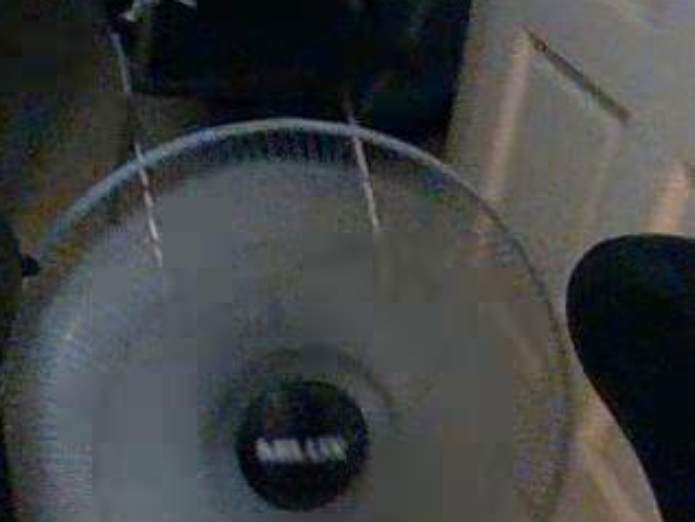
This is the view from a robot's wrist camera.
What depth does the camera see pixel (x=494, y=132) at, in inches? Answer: Around 44.5 in.
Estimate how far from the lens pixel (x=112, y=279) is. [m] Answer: The camera is 0.575 m from pixel (x=112, y=279).
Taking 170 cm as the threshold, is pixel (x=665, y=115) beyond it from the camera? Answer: No.
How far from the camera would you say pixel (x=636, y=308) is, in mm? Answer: It's 97 mm away.
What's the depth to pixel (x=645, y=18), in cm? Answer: That's 82.9 cm.
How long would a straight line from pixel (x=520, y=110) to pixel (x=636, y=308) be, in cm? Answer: I'd say 99.3 cm.
